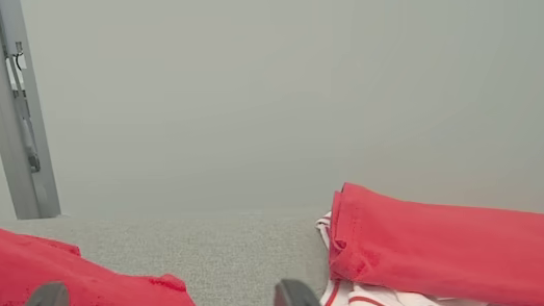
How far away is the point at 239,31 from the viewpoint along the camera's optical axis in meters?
0.720

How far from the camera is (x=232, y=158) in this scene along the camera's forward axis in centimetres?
77.2

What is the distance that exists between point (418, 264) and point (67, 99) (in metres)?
0.562

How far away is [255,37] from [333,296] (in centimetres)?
46.3

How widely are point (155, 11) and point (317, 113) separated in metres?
0.259

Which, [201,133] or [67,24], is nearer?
[67,24]

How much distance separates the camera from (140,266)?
365 mm

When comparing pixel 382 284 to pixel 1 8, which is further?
pixel 1 8

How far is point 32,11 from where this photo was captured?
0.679m

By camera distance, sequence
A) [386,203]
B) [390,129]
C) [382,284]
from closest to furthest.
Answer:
[382,284] → [386,203] → [390,129]

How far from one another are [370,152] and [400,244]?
441mm

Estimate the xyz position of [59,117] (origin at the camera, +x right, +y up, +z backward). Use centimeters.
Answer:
(-30.5, 5.6, -72.5)

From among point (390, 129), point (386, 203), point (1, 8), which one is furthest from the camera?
point (390, 129)

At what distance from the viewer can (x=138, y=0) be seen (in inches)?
27.27

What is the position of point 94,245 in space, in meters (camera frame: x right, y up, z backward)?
(-0.145, -0.073, -0.403)

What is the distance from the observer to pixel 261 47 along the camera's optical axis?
729 mm

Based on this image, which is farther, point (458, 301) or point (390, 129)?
point (390, 129)

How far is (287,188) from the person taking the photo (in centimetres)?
79.6

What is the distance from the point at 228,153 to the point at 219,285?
43.4 cm

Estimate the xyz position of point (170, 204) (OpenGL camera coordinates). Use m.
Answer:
(-0.154, -0.076, -0.779)

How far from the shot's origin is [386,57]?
2.469 ft

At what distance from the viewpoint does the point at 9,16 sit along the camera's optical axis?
676mm

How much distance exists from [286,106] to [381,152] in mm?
153
